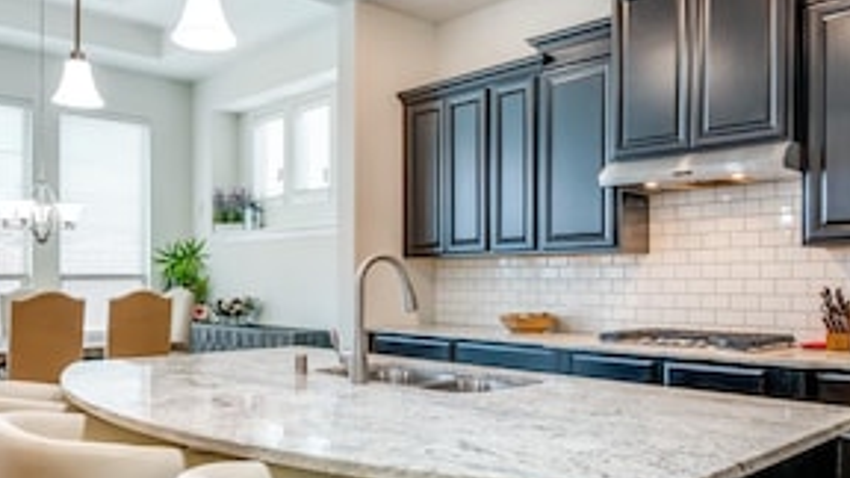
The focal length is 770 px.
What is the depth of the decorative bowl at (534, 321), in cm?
468.9
